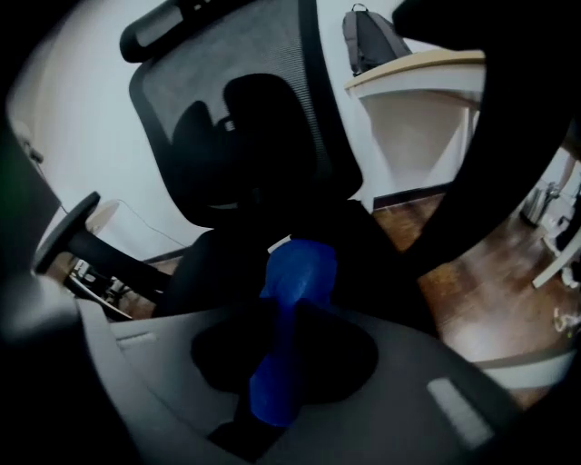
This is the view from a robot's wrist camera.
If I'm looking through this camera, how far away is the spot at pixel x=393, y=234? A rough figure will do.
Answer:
About 57 centimeters.
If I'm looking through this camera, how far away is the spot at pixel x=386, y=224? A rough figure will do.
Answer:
About 61 centimeters.
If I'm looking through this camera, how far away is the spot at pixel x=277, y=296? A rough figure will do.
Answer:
About 10 centimeters.
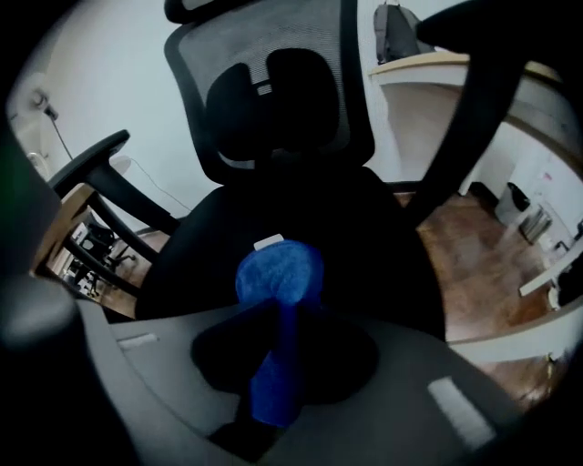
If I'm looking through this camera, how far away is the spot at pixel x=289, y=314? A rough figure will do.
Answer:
About 10 centimeters.
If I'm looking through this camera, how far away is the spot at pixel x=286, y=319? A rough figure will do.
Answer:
About 10 centimeters.
